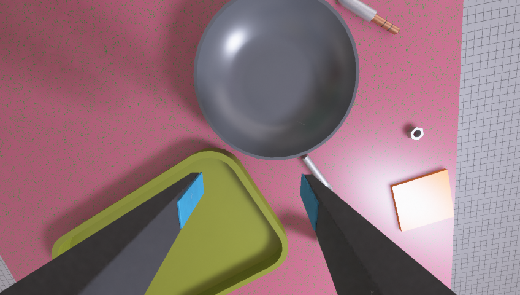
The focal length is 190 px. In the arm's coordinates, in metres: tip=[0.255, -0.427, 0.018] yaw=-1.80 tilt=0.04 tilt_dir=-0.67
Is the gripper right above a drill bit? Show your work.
Drill bit: at (315, 171)
Where the gripper would land: (254, 152)
Gap right in the image ≈ 0.069 m
Gap up in the image ≈ -0.019 m
Image right, in the arm's axes = (cos(yaw), sin(yaw)) = (cos(-1.80), sin(-1.80)) = (-0.227, -0.974)
Image up, in the arm's axes = (-sin(yaw), cos(yaw)) = (0.974, -0.227)
Move = gap right × image right + gap up × image up = 0.069 × (-0.227, -0.974) + (-0.019) × (0.974, -0.227) = (-0.034, -0.063) m
Goal = tip + move = (0.255, -0.427) + (-0.034, -0.063) = (0.221, -0.490) m
Distance to move = √((-0.034)² + (-0.063)²) = 0.072 m
Lined up (within 0.02 m)? 0.072 ≥ 0.02, so no
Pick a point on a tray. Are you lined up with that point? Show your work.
Tray: at (211, 233)
Where the gripper would land: (254, 152)
Gap right in the image ≈ -0.054 m
Gap up in the image ≈ -0.106 m
Image right, in the arm's axes = (cos(yaw), sin(yaw)) = (cos(-1.80), sin(-1.80)) = (-0.227, -0.974)
Image up, in the arm's axes = (-sin(yaw), cos(yaw)) = (0.974, -0.227)
Move = gap right × image right + gap up × image up = -0.054 × (-0.227, -0.974) + (-0.106) × (0.974, -0.227) = (-0.091, 0.077) m
Goal = tip + move = (0.255, -0.427) + (-0.091, 0.077) = (0.164, -0.350) m
Distance to move = √((-0.091)² + 0.077²) = 0.119 m
Lined up (within 0.02 m)? 0.119 ≥ 0.02, so no
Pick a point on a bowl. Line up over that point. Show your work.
Bowl: at (276, 75)
Where the gripper would land: (254, 152)
Gap right in the image ≈ 0.022 m
Gap up in the image ≈ 0.083 m
Image right, in the arm's axes = (cos(yaw), sin(yaw)) = (cos(-1.80), sin(-1.80)) = (-0.227, -0.974)
Image up, in the arm's axes = (-sin(yaw), cos(yaw)) = (0.974, -0.227)
Move = gap right × image right + gap up × image up = 0.022 × (-0.227, -0.974) + 0.083 × (0.974, -0.227) = (0.076, -0.040) m
Goal = tip + move = (0.255, -0.427) + (0.076, -0.040) = (0.331, -0.467) m
Distance to move = √(0.076² + (-0.040)²) = 0.086 m
Lined up before the move (within 0.02 m)? 0.086 ≥ 0.02, so no
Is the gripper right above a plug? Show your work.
Plug: at (368, 14)
Where the gripper would land: (254, 152)
Gap right in the image ≈ 0.107 m
Gap up in the image ≈ 0.139 m
Image right, in the arm's axes = (cos(yaw), sin(yaw)) = (cos(-1.80), sin(-1.80)) = (-0.227, -0.974)
Image up, in the arm's axes = (-sin(yaw), cos(yaw)) = (0.974, -0.227)
Move = gap right × image right + gap up × image up = 0.107 × (-0.227, -0.974) + 0.139 × (0.974, -0.227) = (0.111, -0.136) m
Goal = tip + move = (0.255, -0.427) + (0.111, -0.136) = (0.366, -0.563) m
Distance to move = √(0.111² + (-0.136)²) = 0.176 m
Lined up (within 0.02 m)? 0.176 ≥ 0.02, so no
